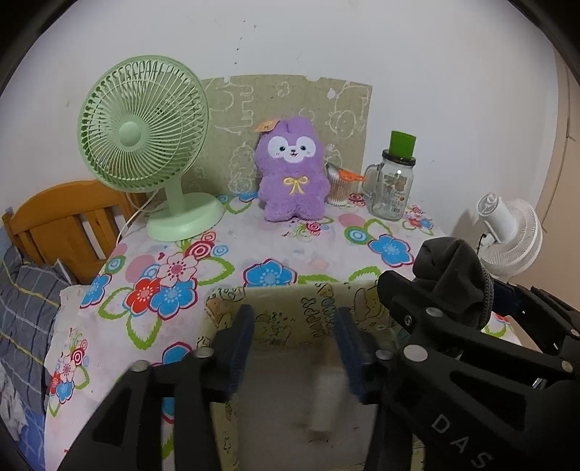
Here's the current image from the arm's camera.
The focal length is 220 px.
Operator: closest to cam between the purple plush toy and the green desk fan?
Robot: the green desk fan
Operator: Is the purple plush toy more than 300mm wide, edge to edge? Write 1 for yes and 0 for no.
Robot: 0
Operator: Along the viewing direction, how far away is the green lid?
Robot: approximately 352mm
